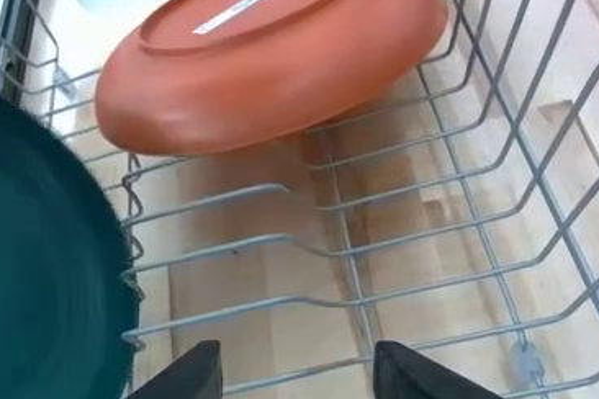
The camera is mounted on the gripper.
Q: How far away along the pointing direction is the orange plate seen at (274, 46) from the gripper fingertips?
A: roughly 15 centimetres
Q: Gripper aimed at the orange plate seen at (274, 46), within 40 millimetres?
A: no
